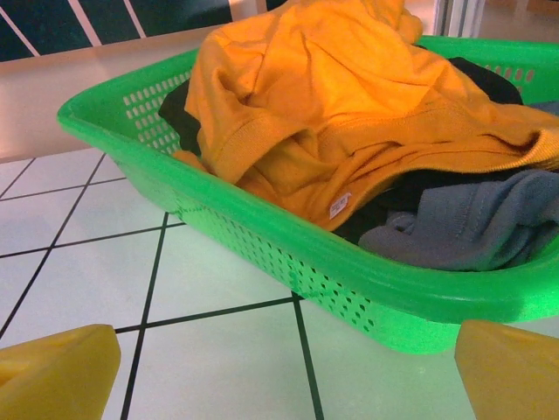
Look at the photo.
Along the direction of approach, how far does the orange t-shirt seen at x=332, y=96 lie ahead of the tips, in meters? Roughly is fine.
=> About 0.16 m.
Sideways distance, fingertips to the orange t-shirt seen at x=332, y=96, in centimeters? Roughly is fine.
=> 3 cm right, approximately.
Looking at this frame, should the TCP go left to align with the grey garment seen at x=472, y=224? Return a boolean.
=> false
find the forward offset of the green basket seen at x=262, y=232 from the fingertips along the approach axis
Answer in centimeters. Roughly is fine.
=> About 6 cm along the axis.
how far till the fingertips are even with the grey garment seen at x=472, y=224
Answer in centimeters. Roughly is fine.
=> That'd be 6 cm.
